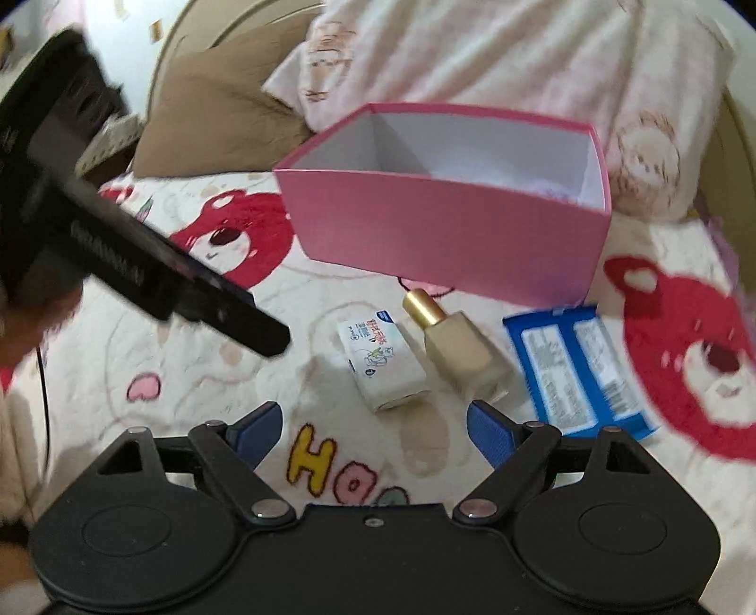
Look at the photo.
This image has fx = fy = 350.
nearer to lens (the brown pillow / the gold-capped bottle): gold-capped bottle
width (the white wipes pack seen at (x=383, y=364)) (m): 0.041
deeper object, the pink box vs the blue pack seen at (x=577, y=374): pink box
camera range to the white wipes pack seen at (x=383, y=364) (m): 0.220
